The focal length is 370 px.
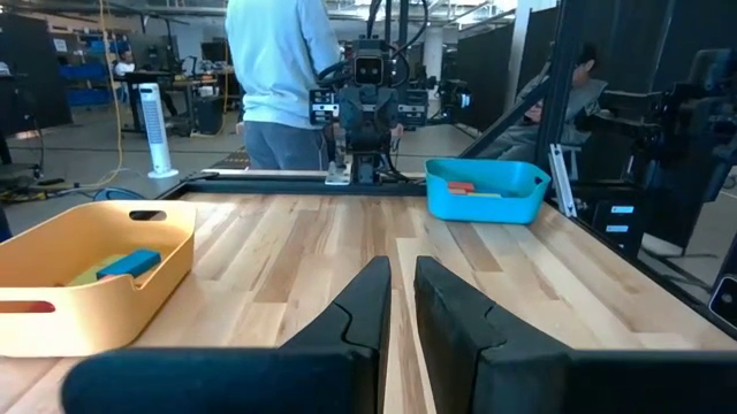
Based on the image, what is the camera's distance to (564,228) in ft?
2.021

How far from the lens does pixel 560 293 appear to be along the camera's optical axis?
1.423 ft

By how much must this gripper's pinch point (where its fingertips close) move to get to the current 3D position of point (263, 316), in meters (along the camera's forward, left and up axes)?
(0.278, 0.122, -0.092)

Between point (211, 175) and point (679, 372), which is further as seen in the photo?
point (211, 175)

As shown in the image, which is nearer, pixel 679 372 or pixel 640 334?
pixel 679 372

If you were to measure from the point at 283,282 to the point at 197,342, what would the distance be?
0.404ft

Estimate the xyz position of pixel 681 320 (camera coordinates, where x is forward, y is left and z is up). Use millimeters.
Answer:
(388, -326, -116)

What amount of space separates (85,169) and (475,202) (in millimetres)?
4214

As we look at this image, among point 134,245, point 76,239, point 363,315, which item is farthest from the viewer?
point 134,245

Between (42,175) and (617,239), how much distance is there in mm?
4465

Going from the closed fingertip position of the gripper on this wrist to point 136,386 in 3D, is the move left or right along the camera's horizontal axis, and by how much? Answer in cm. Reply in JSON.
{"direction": "left", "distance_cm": 3.3}

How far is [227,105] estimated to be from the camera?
5187mm

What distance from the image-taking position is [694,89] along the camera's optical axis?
66.2 centimetres

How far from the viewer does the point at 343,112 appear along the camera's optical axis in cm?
56.1

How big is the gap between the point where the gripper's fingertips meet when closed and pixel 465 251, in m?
0.444

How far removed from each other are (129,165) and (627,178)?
4.260 metres

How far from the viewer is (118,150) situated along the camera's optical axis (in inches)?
168.65

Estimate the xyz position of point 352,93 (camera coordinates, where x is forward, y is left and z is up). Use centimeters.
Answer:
(54.0, 2.6, 16.9)

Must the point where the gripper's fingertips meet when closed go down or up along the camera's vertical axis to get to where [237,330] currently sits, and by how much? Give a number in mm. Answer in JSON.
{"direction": "down", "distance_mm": 99}

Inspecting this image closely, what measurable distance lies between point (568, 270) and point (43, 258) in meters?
0.602

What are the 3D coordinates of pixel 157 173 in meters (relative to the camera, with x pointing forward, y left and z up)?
(3.553, 2.047, 0.357)

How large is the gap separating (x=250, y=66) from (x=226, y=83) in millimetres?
4237

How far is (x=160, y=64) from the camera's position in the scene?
456.1 cm

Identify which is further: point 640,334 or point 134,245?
point 134,245

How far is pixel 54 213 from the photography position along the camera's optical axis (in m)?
2.812

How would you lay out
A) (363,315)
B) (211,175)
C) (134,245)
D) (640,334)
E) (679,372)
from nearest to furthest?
(679,372) → (363,315) → (640,334) → (134,245) → (211,175)

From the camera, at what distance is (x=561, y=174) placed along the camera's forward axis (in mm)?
704
